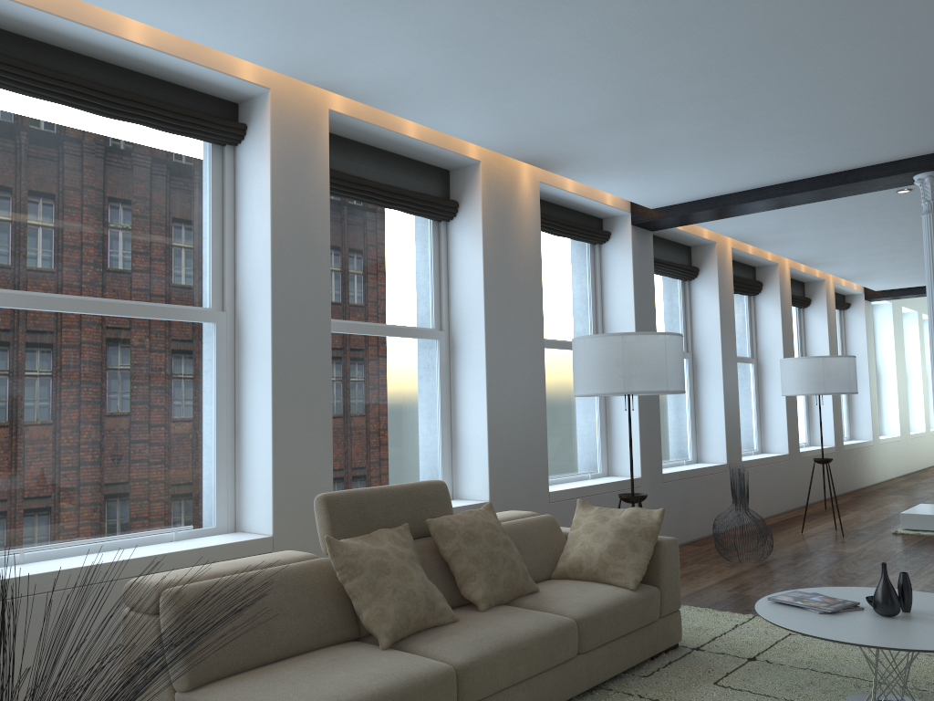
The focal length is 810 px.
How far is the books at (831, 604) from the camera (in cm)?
351.9
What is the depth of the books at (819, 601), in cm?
351.4
